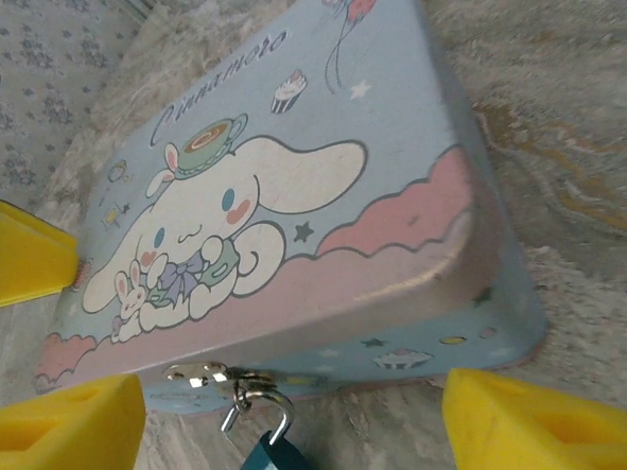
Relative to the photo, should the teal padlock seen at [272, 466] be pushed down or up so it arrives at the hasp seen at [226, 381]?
up
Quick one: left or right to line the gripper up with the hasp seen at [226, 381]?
left
